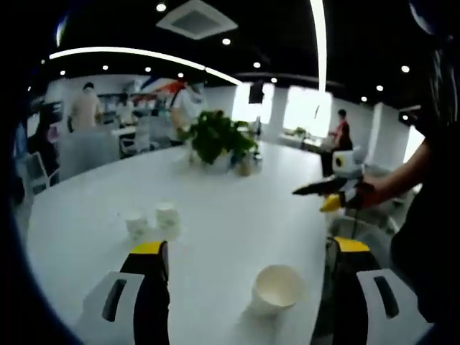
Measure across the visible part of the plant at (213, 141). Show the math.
Actual size ≈ 25.5 cm
Edge pixels: (199, 155), (237, 121)
Size in pixels = √((237 − 199)² + (155 − 121)²) = 51 px
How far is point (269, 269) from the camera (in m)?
0.19
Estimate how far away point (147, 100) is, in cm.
376.2
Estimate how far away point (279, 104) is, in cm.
485.9
